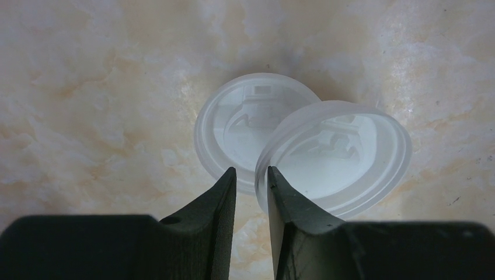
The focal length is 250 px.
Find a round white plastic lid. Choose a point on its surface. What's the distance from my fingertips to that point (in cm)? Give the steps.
Where the fingertips would meet: pixel (251, 172), depth ≈ 14.9 cm
Round white plastic lid: pixel (244, 110), depth ≈ 17.9 cm
Ahead = object depth - fingertip depth = 17.9 - 14.9 = 3.0 cm
Right of the fingertips ≈ -0.5 cm
Down from the fingertips ≈ -4.0 cm
Straight-line distance = √(ahead² + right² + down²) = √(3.0² + (-0.5)² + (-4.0)²) = 5.0 cm
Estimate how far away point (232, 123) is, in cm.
18.4
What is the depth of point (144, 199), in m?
0.230
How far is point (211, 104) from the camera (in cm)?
17.5
